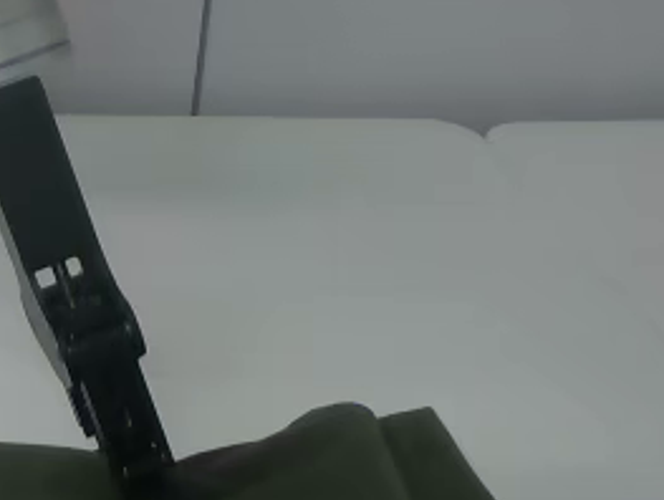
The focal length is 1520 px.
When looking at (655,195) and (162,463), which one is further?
(655,195)

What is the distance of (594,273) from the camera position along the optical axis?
74.8 centimetres

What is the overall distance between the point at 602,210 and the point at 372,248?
0.461ft

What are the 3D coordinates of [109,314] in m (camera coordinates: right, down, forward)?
(-0.067, 0.019, 0.462)

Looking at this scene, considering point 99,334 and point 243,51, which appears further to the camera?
point 243,51

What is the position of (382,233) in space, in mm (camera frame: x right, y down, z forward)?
(24, -8, 756)

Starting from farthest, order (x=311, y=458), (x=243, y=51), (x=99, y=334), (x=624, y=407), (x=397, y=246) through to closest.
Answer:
(x=243, y=51) > (x=397, y=246) > (x=624, y=407) > (x=311, y=458) > (x=99, y=334)

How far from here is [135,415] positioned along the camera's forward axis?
0.479m

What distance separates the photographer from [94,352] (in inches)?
18.19

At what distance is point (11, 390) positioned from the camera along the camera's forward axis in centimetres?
59.0

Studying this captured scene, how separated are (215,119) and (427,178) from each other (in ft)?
0.402

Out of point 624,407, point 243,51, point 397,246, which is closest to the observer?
point 624,407

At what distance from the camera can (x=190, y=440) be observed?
1.895 feet

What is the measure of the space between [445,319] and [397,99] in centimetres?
24.4

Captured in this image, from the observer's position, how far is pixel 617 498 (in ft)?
1.924

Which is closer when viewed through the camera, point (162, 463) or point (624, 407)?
point (162, 463)

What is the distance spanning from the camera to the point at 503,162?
0.852 m

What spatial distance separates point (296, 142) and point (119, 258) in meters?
0.173

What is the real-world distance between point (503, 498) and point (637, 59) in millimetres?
426

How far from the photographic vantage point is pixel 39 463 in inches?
20.89

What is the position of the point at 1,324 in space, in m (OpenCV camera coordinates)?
(-0.138, 0.031, 0.631)

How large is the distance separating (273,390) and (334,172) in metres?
0.216

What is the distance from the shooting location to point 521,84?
3.025 feet
